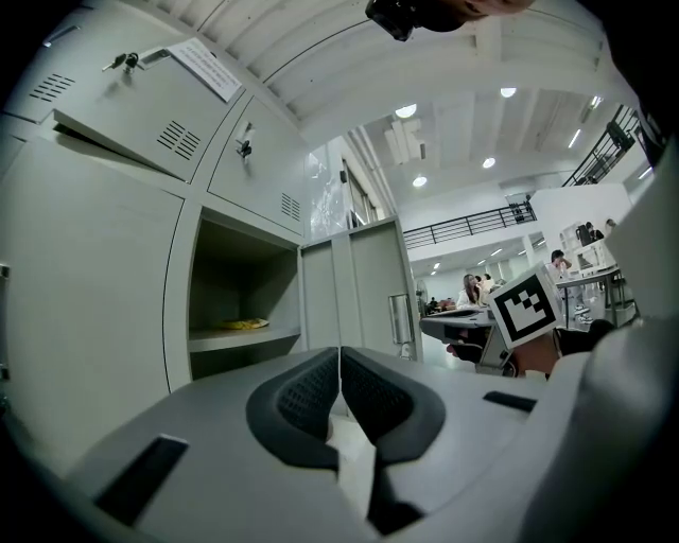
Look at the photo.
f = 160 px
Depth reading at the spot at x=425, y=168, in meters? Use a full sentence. The spot at x=425, y=168 sits 4.645m from the camera.
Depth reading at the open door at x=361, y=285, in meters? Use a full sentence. The open door at x=361, y=285 sits 0.343m from the camera.
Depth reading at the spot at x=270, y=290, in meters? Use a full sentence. The spot at x=270, y=290 sits 0.504m from the camera.
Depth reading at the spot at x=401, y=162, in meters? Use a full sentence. The spot at x=401, y=162 sits 4.577m from the camera.
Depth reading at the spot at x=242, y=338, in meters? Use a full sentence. The spot at x=242, y=338 sits 0.259m from the camera.
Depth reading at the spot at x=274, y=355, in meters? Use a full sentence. The spot at x=274, y=355 sits 0.457m from the camera.
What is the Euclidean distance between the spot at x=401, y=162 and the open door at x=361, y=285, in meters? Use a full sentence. distance from the spot at x=401, y=162 to the open door at x=361, y=285 is roughly 5.903m
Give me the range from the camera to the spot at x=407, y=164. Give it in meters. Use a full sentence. In camera coordinates, the spot at x=407, y=164 has a depth of 4.592m.
